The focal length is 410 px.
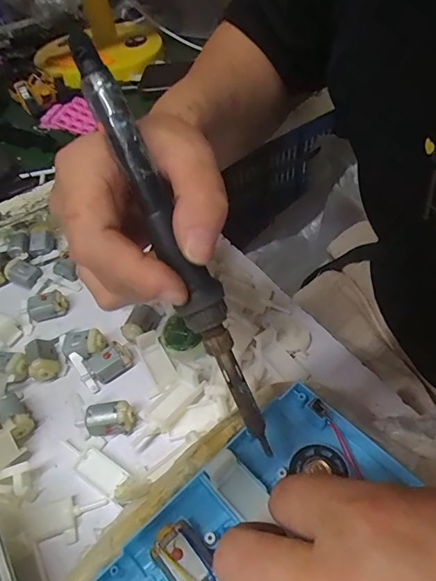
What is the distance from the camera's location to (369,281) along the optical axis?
0.37 meters

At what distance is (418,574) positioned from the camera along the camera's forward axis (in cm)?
10.7

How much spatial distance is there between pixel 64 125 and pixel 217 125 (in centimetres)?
30.8

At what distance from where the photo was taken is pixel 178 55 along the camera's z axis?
2.080 ft

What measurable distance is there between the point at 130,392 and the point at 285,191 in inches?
36.81

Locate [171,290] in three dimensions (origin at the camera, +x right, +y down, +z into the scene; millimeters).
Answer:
(-19, 0, 165)

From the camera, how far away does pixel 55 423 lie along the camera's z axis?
0.896 ft

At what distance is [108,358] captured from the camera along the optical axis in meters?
0.28

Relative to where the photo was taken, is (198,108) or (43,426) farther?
(43,426)

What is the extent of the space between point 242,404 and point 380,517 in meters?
0.08

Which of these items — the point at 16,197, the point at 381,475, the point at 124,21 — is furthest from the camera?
the point at 124,21

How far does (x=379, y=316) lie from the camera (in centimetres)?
35.3

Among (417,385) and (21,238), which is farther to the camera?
(21,238)

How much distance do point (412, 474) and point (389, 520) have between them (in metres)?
0.10

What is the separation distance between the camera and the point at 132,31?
0.73m

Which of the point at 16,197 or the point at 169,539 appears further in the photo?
the point at 16,197

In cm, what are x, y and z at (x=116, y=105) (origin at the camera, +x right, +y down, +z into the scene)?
(-4.1, -7.5, 16.7)

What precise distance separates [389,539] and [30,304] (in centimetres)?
28.7

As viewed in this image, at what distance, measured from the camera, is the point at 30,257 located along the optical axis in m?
0.36

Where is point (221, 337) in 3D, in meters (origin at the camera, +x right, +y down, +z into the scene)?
(0.002, 0.021, 0.180)

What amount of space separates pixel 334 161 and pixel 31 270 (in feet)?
2.23

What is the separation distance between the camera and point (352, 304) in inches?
14.82

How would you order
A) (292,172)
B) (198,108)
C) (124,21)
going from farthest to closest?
(292,172)
(124,21)
(198,108)
